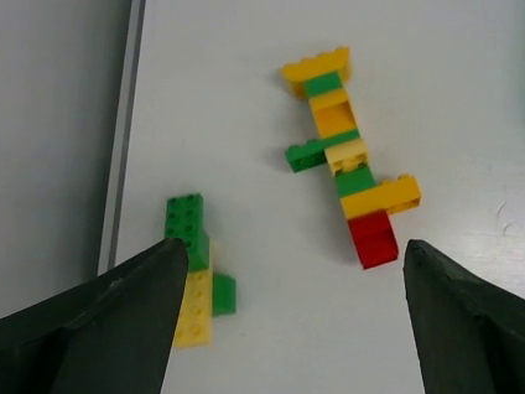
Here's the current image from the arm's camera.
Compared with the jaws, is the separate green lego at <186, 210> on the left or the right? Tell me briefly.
Left for the separate green lego at <186, 210>.

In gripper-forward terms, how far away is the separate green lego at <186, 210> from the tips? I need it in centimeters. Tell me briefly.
The separate green lego at <186, 210>: 17.6 cm.

